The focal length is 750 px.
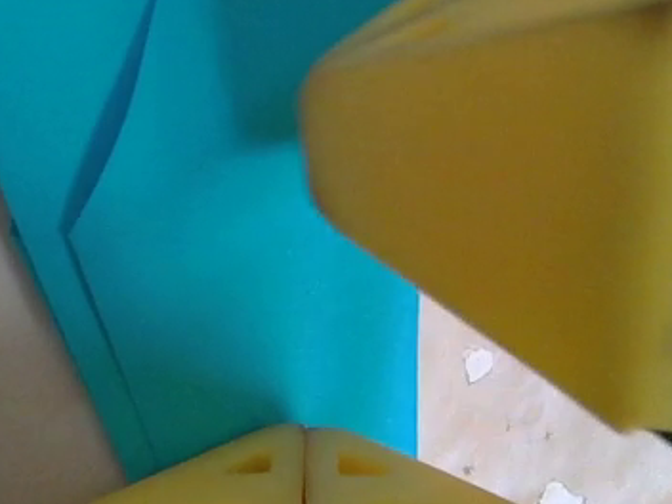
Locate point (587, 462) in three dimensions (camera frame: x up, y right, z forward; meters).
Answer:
(-0.040, 0.048, 0.150)

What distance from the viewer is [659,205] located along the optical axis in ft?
0.16

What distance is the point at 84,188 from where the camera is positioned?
71 millimetres

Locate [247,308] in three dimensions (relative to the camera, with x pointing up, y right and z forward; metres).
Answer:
(-0.006, -0.010, 0.086)

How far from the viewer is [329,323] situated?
0.311 ft

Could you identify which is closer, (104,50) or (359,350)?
(104,50)

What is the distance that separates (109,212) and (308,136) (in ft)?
0.07

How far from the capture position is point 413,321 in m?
0.11

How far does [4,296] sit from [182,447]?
27mm

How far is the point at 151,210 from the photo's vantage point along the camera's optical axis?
0.08 metres

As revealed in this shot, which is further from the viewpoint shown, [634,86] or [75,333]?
[75,333]

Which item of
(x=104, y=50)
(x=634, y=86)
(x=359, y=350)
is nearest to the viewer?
(x=634, y=86)

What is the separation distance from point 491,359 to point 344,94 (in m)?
0.07

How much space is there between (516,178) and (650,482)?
5.45 inches

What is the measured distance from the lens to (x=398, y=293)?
10.3 cm

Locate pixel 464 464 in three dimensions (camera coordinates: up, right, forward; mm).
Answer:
(-34, 20, 123)

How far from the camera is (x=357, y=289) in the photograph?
0.319 feet

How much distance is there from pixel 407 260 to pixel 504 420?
70 mm

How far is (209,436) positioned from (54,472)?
0.057 feet

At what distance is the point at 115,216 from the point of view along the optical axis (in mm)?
74

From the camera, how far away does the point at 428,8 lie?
71 millimetres

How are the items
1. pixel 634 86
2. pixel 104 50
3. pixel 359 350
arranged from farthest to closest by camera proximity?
pixel 359 350 > pixel 104 50 > pixel 634 86

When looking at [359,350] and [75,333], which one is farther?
[359,350]
